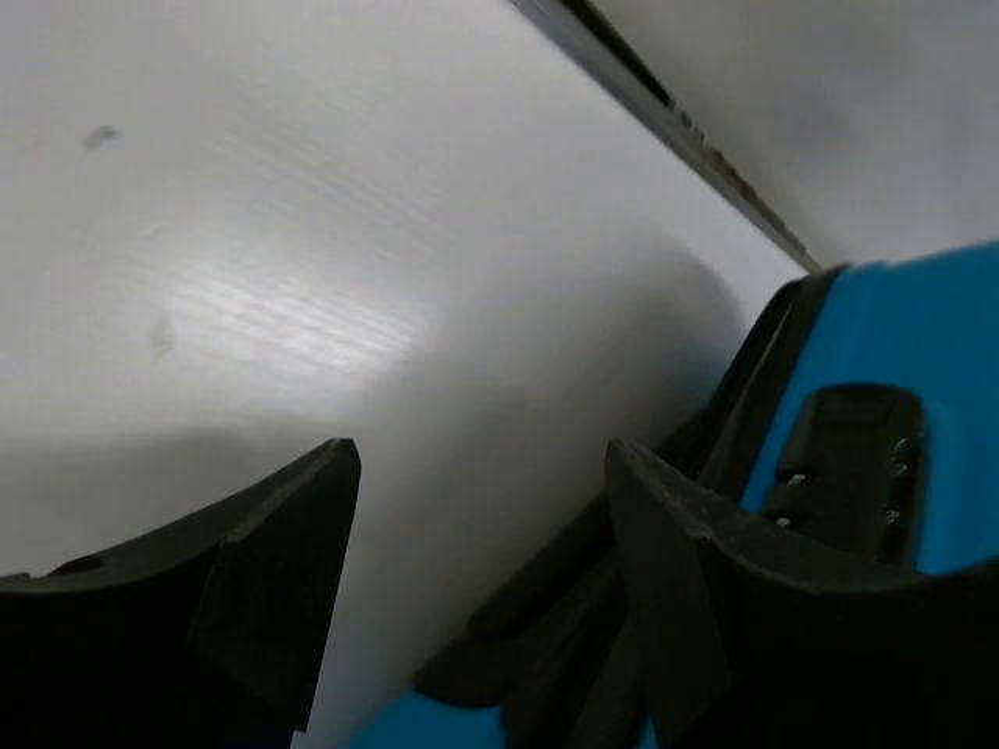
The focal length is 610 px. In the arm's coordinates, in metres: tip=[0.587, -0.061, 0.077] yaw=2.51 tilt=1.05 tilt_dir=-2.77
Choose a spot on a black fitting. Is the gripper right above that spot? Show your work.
Black fitting: at (851, 461)
Where the gripper would land: (349, 425)
Gap right in the image ≈ 0.104 m
Gap up in the image ≈ -0.010 m
Image right, in the arm's axes = (cos(yaw), sin(yaw)) = (cos(2.51), sin(2.51)) = (-0.807, 0.590)
Image up, in the arm's axes = (-sin(yaw), cos(yaw)) = (-0.590, -0.807)
Move = gap right × image right + gap up × image up = 0.104 × (-0.807, 0.590) + (-0.010) × (-0.590, -0.807) = (-0.078, 0.069) m
Goal = tip + move = (0.587, -0.061) + (-0.078, 0.069) = (0.509, 0.008) m
Distance to move = √((-0.078)² + 0.069²) = 0.104 m
Lined up (within 0.02 m)? 0.104 ≥ 0.02, so no
